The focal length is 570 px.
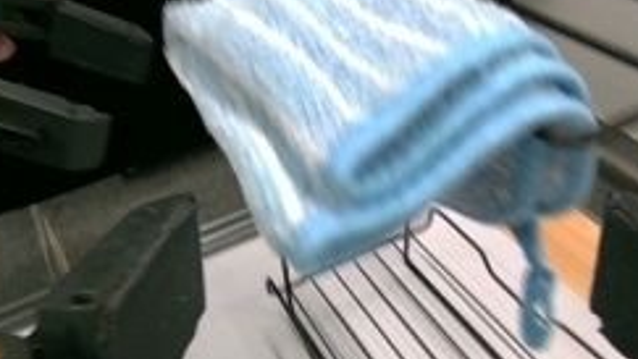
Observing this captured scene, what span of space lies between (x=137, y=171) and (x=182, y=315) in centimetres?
157.5

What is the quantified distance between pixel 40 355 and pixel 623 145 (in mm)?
1632

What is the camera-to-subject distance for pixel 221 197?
149.7 cm

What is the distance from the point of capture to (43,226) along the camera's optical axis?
1.446m

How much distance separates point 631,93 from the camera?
1.407 meters

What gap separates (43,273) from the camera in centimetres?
133.4

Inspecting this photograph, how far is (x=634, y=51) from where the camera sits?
1358 millimetres

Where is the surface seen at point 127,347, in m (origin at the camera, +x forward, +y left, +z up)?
(0.072, 0.024, -0.021)

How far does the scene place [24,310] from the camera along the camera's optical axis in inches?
49.42

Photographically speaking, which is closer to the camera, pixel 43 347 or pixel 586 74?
pixel 43 347

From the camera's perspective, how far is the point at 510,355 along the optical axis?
1.285 ft

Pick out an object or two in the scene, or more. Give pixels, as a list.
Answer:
- towel [384, 82]

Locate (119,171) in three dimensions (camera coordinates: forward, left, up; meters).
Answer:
(1.467, 0.502, 0.020)

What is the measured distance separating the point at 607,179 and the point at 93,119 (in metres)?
1.509

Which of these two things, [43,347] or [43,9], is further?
[43,9]

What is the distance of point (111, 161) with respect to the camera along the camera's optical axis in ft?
4.699

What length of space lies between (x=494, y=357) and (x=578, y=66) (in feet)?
4.388

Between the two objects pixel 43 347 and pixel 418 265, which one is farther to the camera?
pixel 418 265
